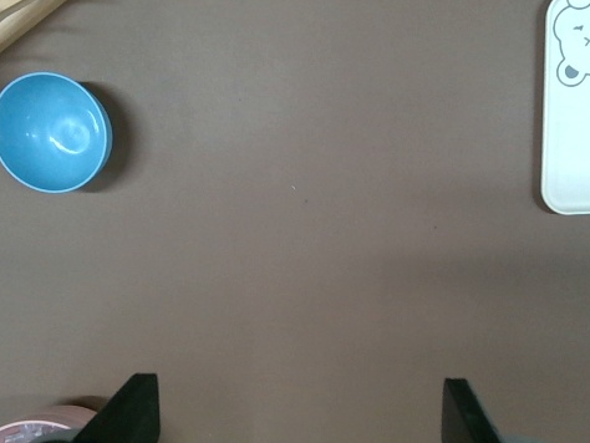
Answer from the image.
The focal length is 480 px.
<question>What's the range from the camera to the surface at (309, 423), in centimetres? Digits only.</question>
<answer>65.5</answer>
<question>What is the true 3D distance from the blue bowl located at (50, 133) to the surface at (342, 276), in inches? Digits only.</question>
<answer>15.7</answer>
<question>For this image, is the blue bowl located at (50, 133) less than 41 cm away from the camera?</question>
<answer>No.</answer>
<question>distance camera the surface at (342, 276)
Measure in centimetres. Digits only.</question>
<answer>61.8</answer>
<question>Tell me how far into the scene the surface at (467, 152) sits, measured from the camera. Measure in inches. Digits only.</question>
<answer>22.8</answer>
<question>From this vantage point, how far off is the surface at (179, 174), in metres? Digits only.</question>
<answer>0.617</answer>
